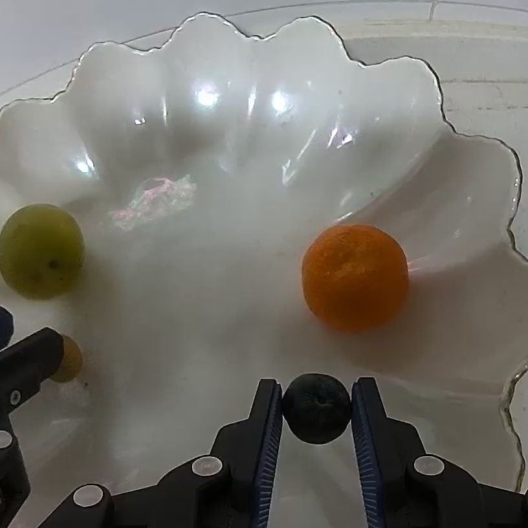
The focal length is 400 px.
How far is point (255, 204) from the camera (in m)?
0.205
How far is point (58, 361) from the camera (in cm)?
12.9
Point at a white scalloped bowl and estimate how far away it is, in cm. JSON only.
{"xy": [246, 130], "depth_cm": 20.7}
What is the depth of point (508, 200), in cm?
14.0
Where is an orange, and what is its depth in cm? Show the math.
Location: (354, 277)
Edge pixels: (301, 278), (409, 278)
Size in pixels = 409 − 301 = 108 px
Real size ≈ 4.4 cm
Distance = focal length × real size ÷ size in pixels = 400 × 4.4 ÷ 108 = 16.3 cm
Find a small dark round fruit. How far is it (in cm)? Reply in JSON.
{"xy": [318, 408], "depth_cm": 11.5}
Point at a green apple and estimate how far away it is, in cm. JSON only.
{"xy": [41, 251], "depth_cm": 15.2}
